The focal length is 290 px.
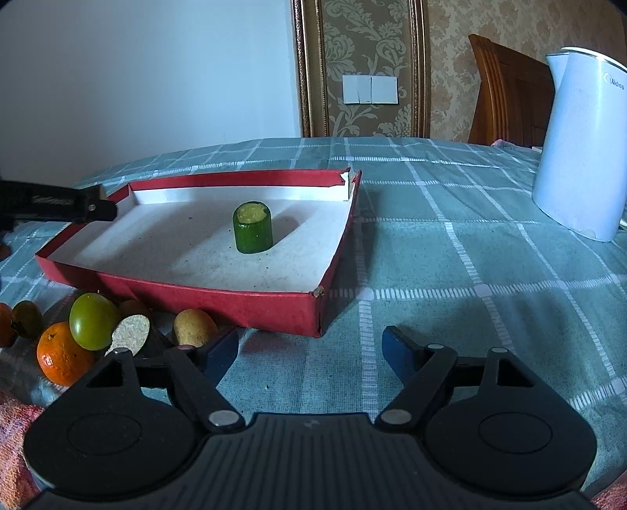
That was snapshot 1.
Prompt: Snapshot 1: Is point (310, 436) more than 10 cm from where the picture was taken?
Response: No.

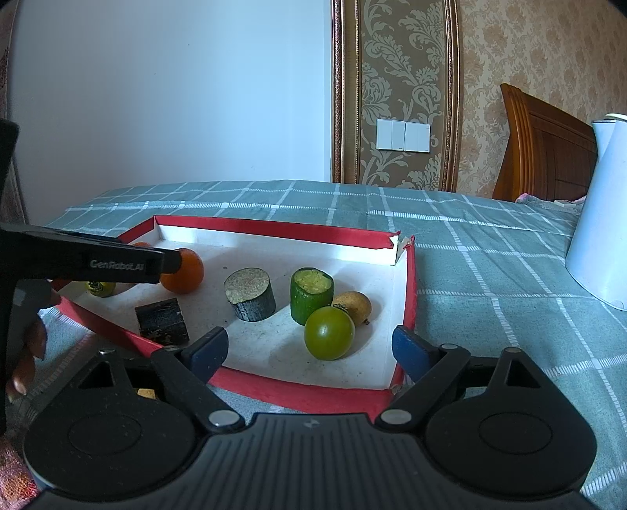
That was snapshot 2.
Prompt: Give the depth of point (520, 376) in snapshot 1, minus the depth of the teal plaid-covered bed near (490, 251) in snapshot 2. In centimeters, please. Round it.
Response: -27

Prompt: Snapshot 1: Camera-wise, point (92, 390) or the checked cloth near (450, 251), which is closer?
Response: point (92, 390)

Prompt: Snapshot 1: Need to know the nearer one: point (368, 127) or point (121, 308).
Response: point (121, 308)

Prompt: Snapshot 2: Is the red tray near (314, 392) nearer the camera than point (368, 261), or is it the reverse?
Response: red tray near (314, 392)

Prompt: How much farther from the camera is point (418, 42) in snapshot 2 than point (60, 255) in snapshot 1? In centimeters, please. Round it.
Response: 40

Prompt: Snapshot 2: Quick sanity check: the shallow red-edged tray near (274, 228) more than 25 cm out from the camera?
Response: Yes.

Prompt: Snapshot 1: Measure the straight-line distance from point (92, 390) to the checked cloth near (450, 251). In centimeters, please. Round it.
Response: 26

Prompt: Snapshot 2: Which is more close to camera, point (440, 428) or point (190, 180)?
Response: point (440, 428)

